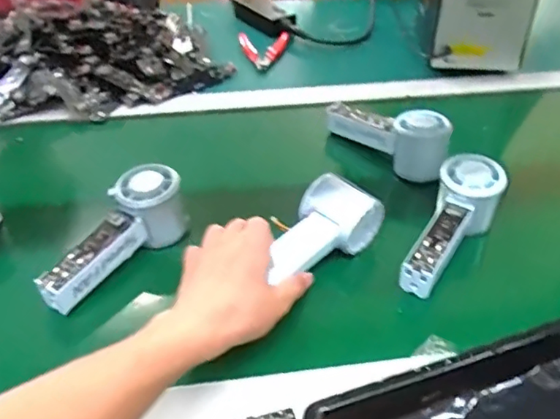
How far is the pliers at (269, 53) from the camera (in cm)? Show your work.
Edge pixels: (238, 39), (290, 39)
Actual span across the line of sight: about 7.8 cm
Apparent span = 290 - 238 = 52 px
Focal length: about 570 px
Distance from the camera = focal length * actual span / apparent span = 570 * 7.8 / 52 = 85.5 cm
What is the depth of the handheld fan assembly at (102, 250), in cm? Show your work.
Edge pixels: (34, 284), (179, 188)
Actual span across the line of sight: about 15.4 cm
Apparent span = sqrt((179 - 34)^2 + (284 - 188)^2) = 174 px
Distance from the camera = focal length * actual span / apparent span = 570 * 15.4 / 174 = 50.4 cm
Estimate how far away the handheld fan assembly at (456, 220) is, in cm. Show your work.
Edge pixels: (483, 155), (421, 298)
Actual span across the line of sight: about 14.3 cm
Apparent span = sqrt((483 - 421)^2 + (298 - 155)^2) = 156 px
Distance from the camera = focal length * actual span / apparent span = 570 * 14.3 / 156 = 52.2 cm
